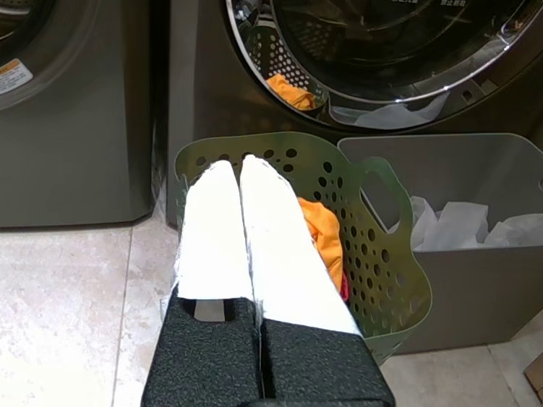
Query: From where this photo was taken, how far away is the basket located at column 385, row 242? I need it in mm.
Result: The basket located at column 385, row 242 sits about 669 mm away.
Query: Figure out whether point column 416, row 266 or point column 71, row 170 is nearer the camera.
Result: Point column 416, row 266 is nearer the lens.
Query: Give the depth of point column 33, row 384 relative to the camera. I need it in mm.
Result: It's roughly 706 mm from the lens.
